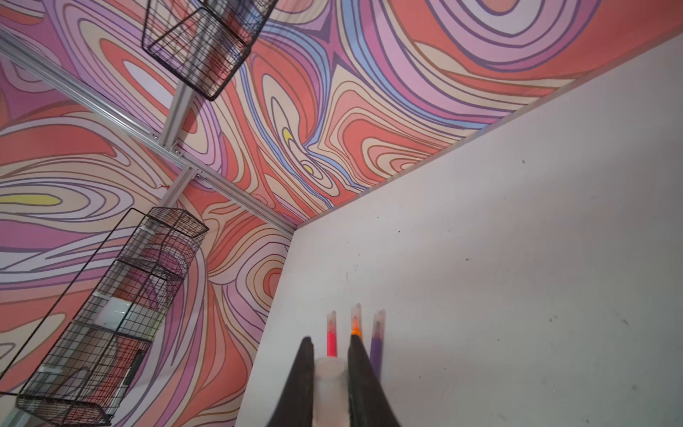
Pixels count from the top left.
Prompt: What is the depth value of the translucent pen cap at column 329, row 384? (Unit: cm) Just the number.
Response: 8.8

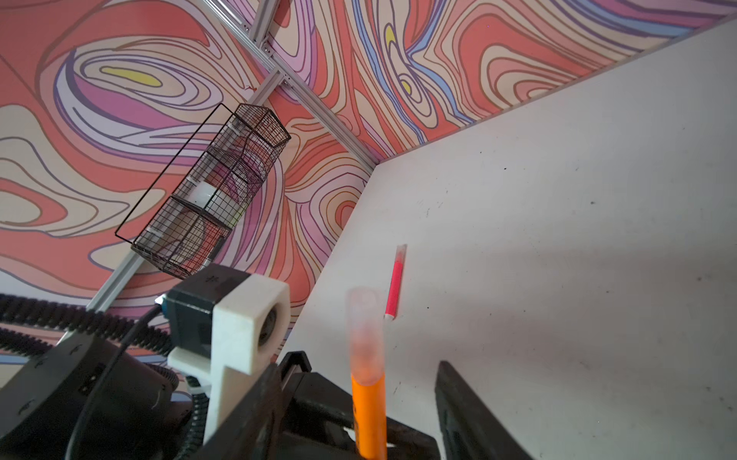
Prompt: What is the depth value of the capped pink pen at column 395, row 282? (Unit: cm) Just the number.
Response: 44.5

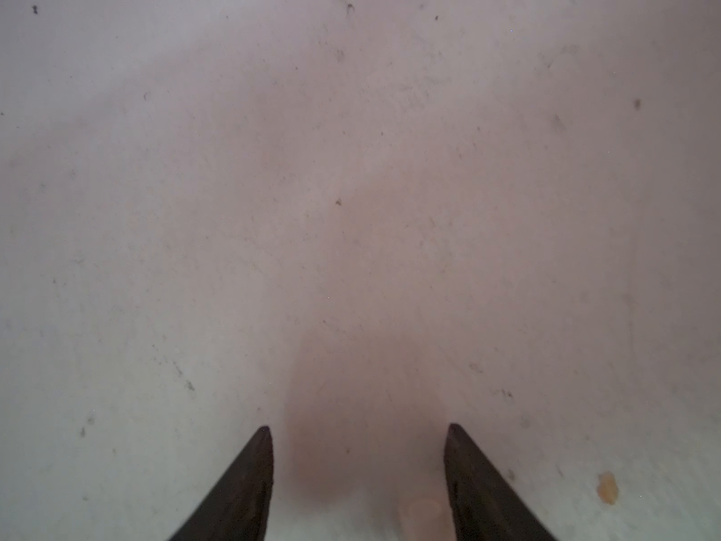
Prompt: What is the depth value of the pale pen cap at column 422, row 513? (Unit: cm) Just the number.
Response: 9.7

